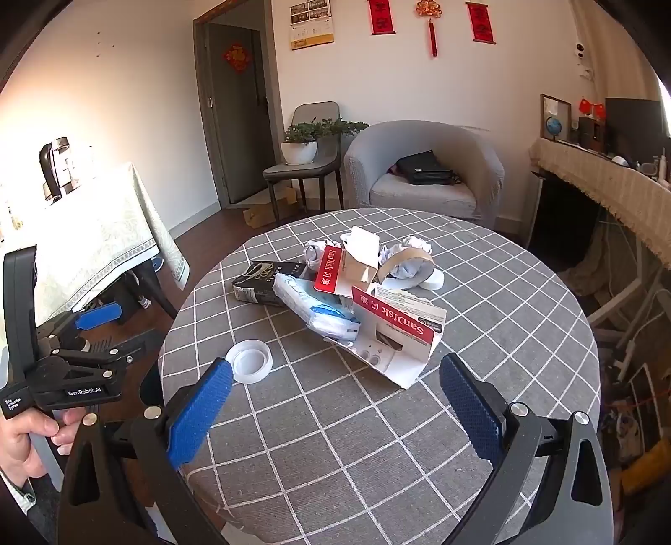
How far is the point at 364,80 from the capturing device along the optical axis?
4.102 ft

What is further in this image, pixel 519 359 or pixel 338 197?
pixel 338 197

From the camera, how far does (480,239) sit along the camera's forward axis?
346 millimetres

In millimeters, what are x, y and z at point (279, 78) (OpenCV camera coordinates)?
(-398, -1477, 1393)

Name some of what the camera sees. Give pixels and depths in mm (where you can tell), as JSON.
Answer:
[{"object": "blue-white plastic packet", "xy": [310, 306], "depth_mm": 183}, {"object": "grey checked cloth", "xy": [378, 440], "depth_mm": 143}, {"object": "white tape roll", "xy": [250, 361], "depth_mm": 200}, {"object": "brown tape ring", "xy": [408, 255]}, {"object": "black carton", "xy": [262, 285], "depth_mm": 254}]

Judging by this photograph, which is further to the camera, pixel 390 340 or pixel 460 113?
pixel 460 113

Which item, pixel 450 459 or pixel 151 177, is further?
pixel 151 177

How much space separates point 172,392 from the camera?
17.5 cm

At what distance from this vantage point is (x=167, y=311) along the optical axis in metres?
0.79

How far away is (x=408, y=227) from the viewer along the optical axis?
388 millimetres

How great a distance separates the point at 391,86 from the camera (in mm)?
1224

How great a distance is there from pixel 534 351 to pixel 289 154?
1.53 m

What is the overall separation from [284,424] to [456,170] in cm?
136.9

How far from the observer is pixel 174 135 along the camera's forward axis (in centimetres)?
159.9

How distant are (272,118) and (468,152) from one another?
2.31m

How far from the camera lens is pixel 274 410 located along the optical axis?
167 mm

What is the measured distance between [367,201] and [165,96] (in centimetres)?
195.8

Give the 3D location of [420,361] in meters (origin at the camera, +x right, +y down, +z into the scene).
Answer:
(0.067, 0.062, 0.188)
